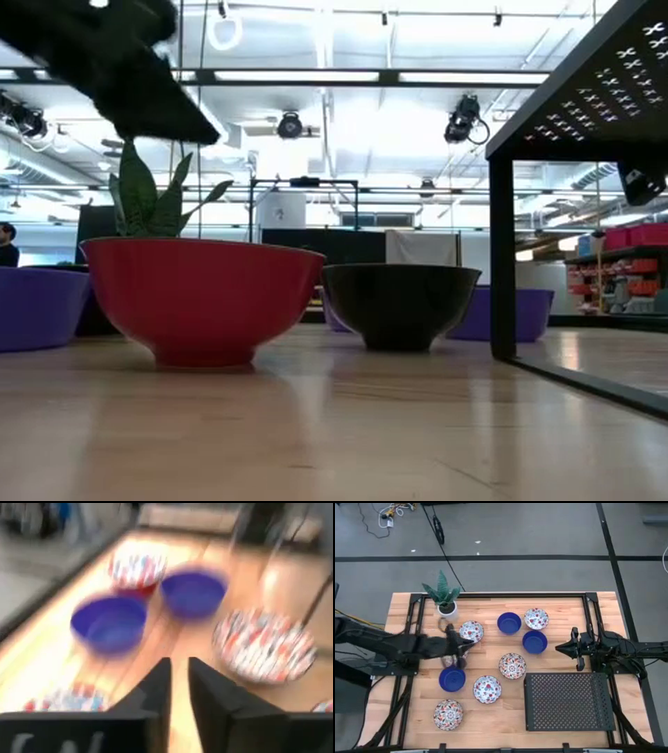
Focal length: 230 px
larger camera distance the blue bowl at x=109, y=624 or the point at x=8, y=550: the point at x=8, y=550
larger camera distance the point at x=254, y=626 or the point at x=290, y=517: the point at x=290, y=517
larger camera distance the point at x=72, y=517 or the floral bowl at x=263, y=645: the point at x=72, y=517
